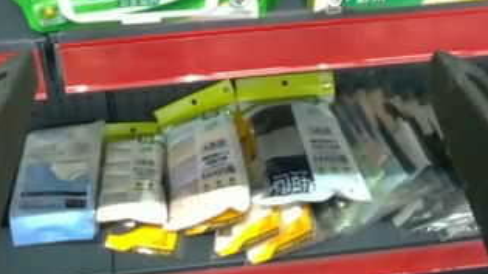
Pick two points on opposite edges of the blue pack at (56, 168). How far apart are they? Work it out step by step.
Physical span ≈ 18.4 cm
Endpoints: (51, 241), (60, 127)
Span in the image = √((60 − 51)² + (241 − 127)²) = 114 px
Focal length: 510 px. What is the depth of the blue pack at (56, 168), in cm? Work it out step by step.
Depth = focal length × physical span / span in the image = 510 × 18.4 / 114 = 82.3 cm
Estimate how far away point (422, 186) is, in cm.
101.4
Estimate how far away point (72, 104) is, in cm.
84.5
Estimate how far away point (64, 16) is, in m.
0.39
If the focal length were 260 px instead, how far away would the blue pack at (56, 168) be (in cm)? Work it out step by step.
Depth = focal length × physical span / span in the image = 260 × 18.4 / 114 = 42.0 cm
